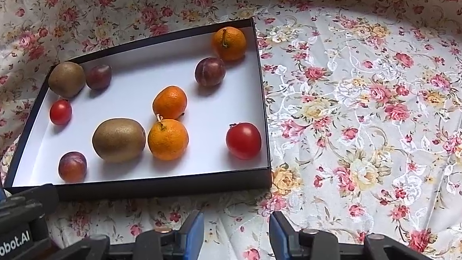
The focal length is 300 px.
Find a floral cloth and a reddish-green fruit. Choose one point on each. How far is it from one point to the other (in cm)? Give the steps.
Floral cloth: pixel (405, 21), depth ≈ 36.7 cm
Reddish-green fruit: pixel (210, 70), depth ≈ 33.3 cm
Difference in the image plane ≈ 29.5 cm
Depth difference = 36.7 − 33.3 = 3.4 cm
Total distance = √(difference in the image plane² + depth difference²) = √(29.5² + 3.4²) = 29.7 cm
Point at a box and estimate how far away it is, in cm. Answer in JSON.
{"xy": [150, 65], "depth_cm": 39.9}
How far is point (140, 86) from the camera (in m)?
0.38
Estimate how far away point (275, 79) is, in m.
0.35
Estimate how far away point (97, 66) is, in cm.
37.8
